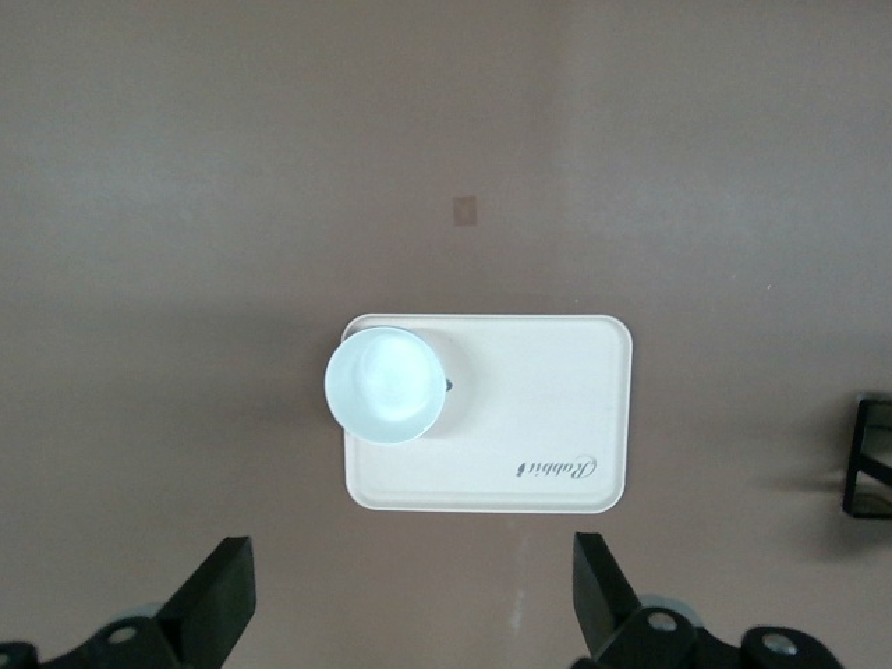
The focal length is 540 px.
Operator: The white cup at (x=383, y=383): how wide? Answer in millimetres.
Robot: 120 mm or so.
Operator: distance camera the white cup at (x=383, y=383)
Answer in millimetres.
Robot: Estimated at 566 mm.
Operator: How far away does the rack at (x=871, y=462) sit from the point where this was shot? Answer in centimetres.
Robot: About 54.9 cm.
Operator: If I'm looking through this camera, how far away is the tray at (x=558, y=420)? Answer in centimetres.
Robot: It's about 58.4 cm away.
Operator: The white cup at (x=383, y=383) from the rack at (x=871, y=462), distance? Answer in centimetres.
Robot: The distance is about 50.8 cm.
